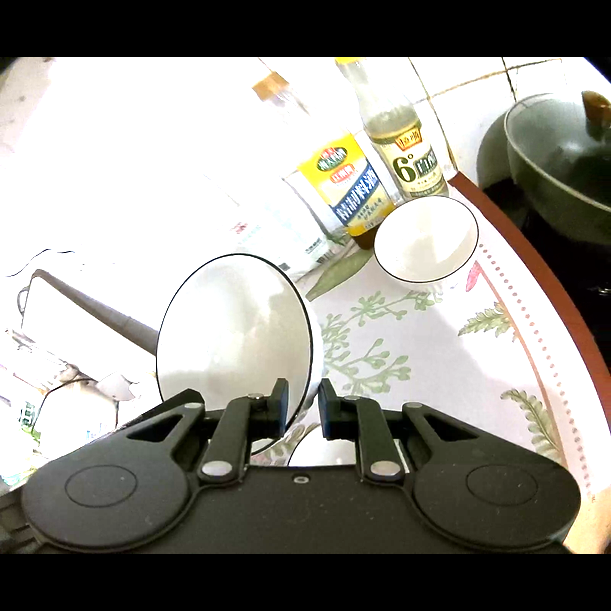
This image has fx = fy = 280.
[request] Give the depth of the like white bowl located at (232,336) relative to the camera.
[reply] 0.175 m
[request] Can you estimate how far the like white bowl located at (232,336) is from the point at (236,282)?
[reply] 0.035 m
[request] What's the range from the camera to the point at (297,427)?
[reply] 0.332 m
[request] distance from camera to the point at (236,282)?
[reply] 0.160 m
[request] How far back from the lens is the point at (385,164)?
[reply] 0.311 m
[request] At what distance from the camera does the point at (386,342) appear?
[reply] 0.313 m
